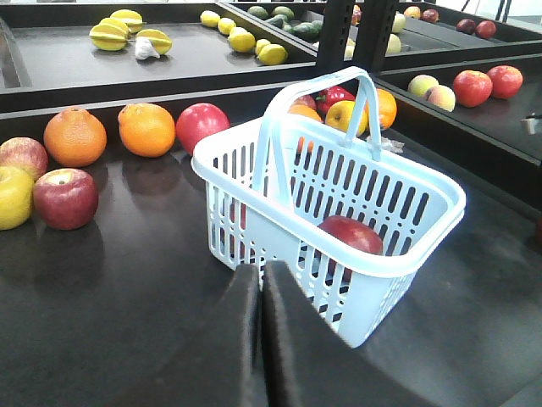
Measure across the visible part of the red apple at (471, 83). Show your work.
Real span ≈ 9.3 cm
Opposite edges: (467, 70), (478, 104)
Span in the image = √((478 - 467)² + (104 - 70)²) = 36 px
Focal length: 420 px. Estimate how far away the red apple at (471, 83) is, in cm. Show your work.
Depth = focal length × real span / span in the image = 420 × 9.3 / 36 = 108.5 cm
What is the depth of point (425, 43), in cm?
161.2
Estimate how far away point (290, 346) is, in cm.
7.5
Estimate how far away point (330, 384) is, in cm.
6.3
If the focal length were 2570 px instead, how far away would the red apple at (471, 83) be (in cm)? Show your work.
Depth = focal length × real span / span in the image = 2570 × 9.3 / 36 = 663.9 cm
